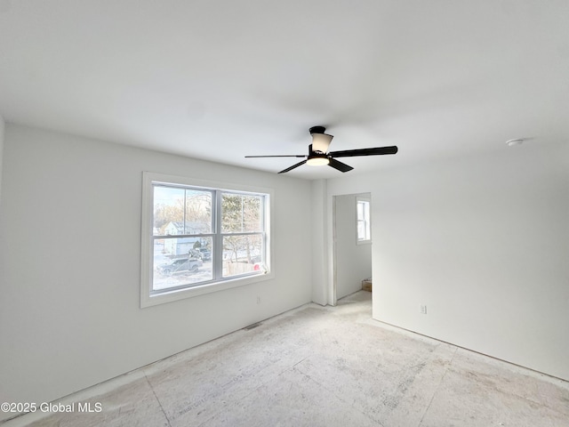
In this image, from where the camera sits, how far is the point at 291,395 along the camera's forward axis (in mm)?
2232

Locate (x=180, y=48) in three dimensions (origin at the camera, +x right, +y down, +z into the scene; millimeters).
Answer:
(-530, -837, 1237)

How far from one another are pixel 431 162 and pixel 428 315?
7.03ft

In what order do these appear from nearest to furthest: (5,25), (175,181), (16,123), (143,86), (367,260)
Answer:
1. (5,25)
2. (143,86)
3. (16,123)
4. (175,181)
5. (367,260)

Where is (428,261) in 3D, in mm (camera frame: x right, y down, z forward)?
(2029, 685, 3445)

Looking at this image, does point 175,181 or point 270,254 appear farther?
point 270,254

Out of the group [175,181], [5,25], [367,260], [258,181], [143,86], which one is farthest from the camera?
[367,260]

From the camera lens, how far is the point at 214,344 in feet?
10.4

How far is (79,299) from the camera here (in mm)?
2354

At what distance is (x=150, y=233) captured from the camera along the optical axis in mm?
2848

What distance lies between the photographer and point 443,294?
330 centimetres

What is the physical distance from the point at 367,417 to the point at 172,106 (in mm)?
2900

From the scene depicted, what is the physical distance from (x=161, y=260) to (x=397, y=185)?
3.50m

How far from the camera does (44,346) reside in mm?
2170

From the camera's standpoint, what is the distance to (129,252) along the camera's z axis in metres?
2.67

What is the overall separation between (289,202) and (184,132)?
245 centimetres

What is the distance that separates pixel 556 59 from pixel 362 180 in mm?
2894

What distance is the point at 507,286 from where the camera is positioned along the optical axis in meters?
2.83

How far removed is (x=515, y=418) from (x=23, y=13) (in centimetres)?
398

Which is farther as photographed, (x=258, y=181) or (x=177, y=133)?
(x=258, y=181)

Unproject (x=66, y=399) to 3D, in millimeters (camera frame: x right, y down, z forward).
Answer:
(-1984, 1693, 2217)

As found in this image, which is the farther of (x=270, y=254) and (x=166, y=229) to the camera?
(x=270, y=254)

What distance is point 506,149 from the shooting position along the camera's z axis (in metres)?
2.84
